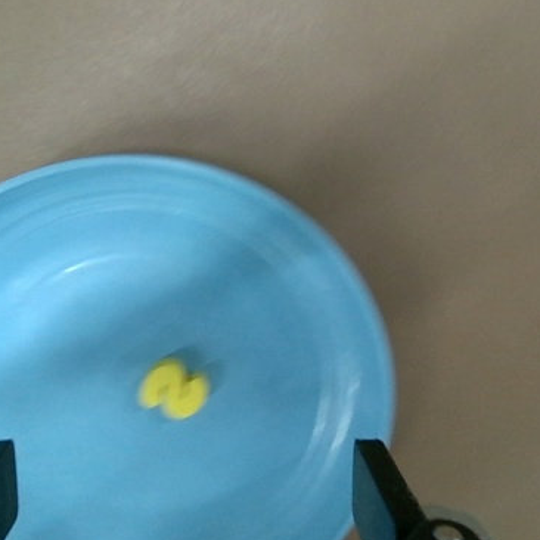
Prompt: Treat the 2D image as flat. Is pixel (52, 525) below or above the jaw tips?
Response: below

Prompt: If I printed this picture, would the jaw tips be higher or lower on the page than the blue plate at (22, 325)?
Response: lower

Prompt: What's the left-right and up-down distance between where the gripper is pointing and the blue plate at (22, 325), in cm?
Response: left: 6.6 cm, up: 2.3 cm

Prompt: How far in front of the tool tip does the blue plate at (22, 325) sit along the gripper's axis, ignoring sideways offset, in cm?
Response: 5.5 cm

